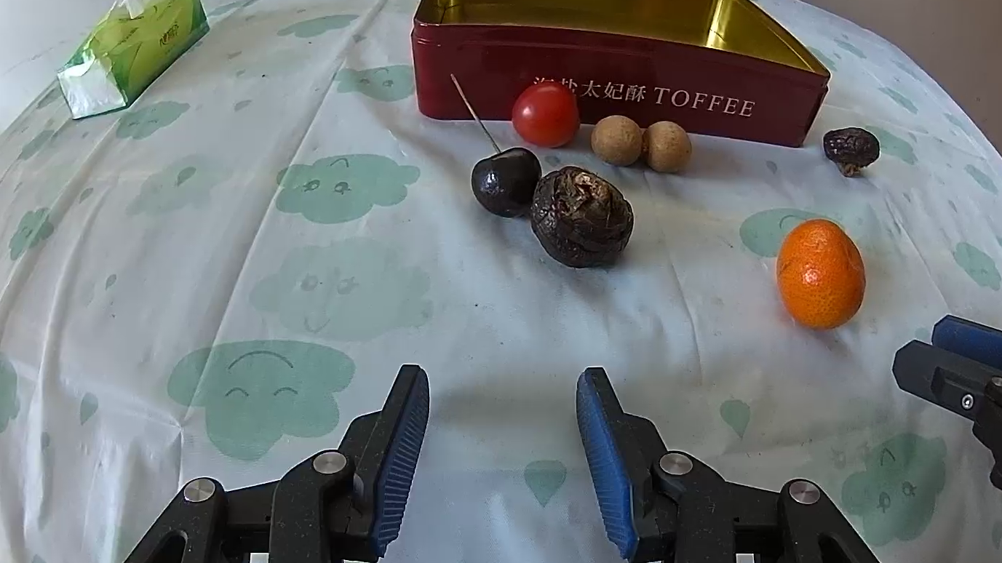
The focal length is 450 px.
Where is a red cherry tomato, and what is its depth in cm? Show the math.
Position in the image: (546, 115)
Endpoints: (511, 114), (579, 114)
Apparent size = 579 - 511 = 68 px
Actual size: about 3.0 cm
Depth = focal length * actual size / apparent size = 450 * 3.0 / 68 = 19.9 cm
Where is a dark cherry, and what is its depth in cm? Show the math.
Position in the image: (503, 180)
Endpoints: (493, 213), (515, 147)
Apparent size = sqrt((515 - 493)^2 + (213 - 147)^2) = 70 px
Actual size: about 2.6 cm
Depth = focal length * actual size / apparent size = 450 * 2.6 / 70 = 16.7 cm
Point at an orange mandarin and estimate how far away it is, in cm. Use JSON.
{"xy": [820, 273], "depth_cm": 12.8}
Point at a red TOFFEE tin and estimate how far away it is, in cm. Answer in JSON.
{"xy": [615, 100], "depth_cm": 20.8}
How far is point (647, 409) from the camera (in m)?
0.127
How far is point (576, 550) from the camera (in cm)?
10.1
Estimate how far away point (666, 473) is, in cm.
7.3
